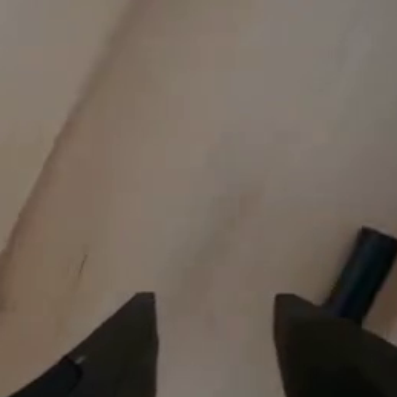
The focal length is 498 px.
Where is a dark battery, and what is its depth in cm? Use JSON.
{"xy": [361, 272], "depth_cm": 16.9}
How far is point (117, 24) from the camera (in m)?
0.185
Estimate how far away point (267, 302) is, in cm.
17.8
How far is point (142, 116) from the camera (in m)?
0.184
